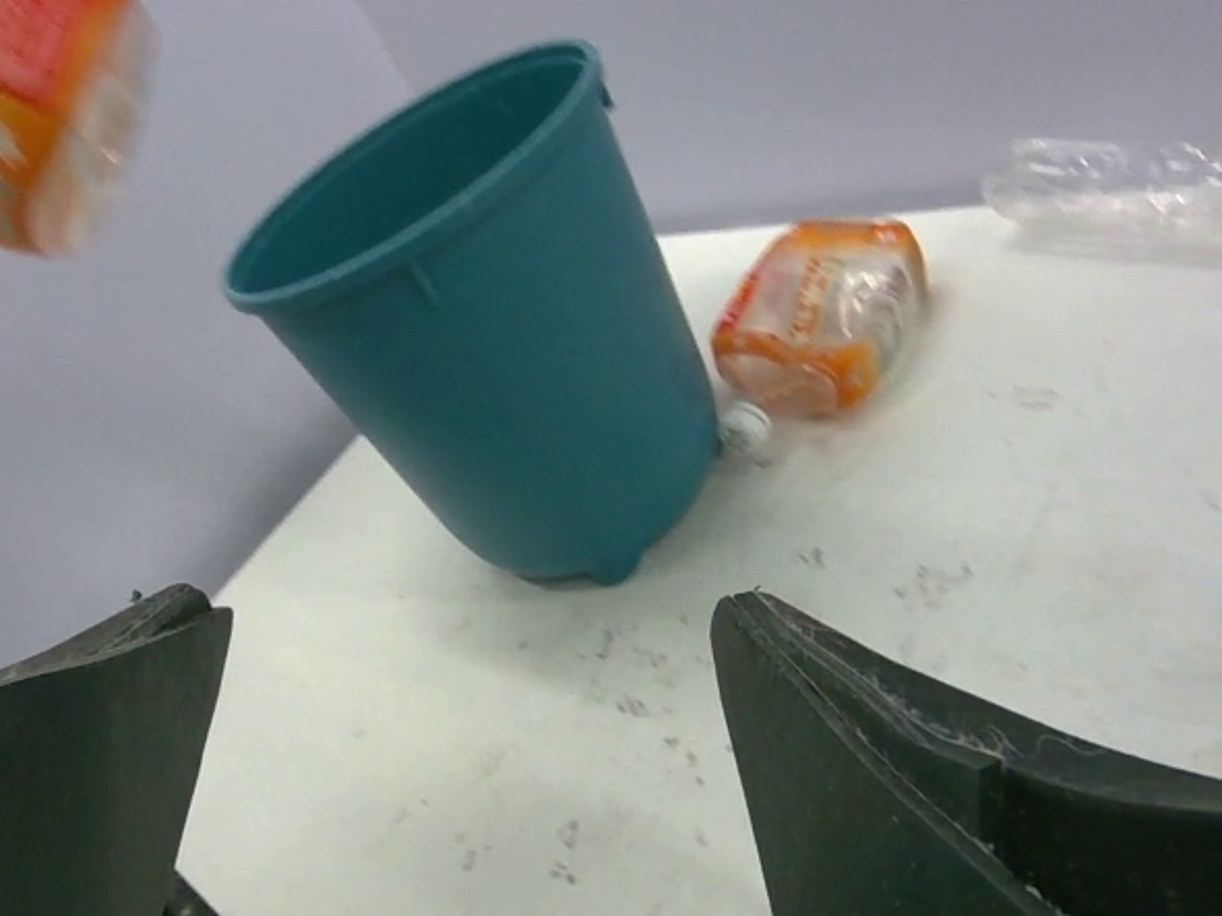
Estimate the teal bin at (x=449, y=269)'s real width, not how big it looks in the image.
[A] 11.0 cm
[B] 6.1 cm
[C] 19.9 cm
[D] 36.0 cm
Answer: C
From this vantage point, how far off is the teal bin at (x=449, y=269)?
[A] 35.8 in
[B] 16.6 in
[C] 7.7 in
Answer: B
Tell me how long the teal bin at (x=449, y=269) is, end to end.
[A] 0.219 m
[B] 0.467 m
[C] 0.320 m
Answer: C
